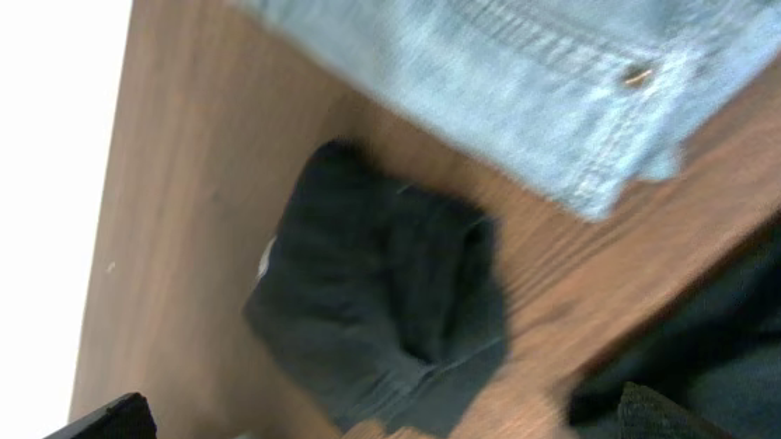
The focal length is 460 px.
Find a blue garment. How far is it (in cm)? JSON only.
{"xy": [567, 89], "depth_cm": 16.1}
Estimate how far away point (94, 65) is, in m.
0.397
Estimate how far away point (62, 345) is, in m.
0.604
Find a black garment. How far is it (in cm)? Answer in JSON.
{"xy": [375, 309], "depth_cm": 24.2}
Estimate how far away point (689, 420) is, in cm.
7.5
